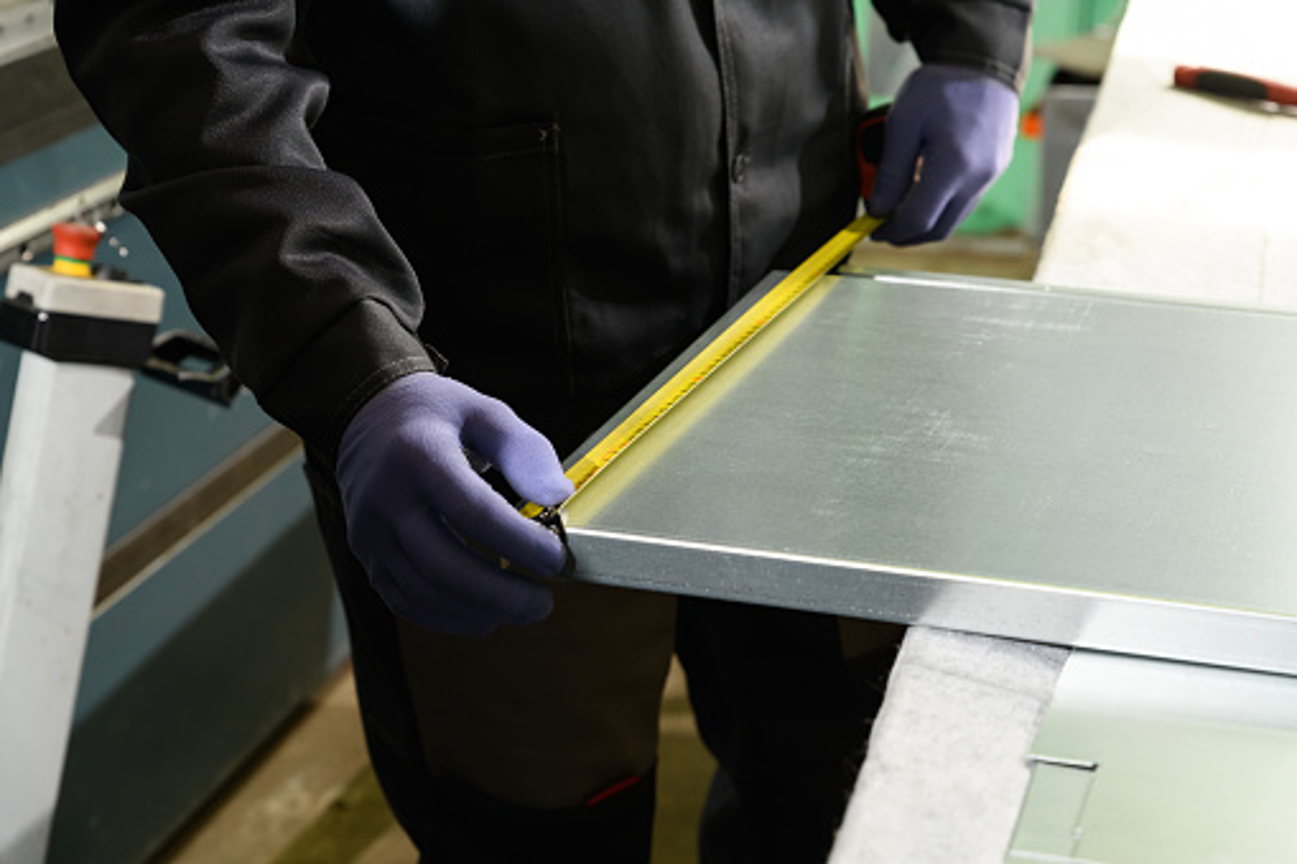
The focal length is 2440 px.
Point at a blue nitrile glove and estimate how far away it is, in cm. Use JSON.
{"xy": [449, 505], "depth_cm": 134.8}
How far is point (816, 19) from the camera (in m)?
1.743
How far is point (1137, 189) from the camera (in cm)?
184.0
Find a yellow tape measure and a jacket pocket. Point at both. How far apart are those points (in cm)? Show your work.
Yellow tape measure: pixel (714, 355), depth ≈ 149.6 cm
Jacket pocket: pixel (472, 238), depth ≈ 163.8 cm
Offset in the image plane ≈ 17.9 cm
Depth offset = 163.8 − 149.6 = 14.2 cm
Distance = √(offset in the image plane² + depth offset²) = √(17.9² + 14.2²) = 22.8 cm
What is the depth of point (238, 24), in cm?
146.0
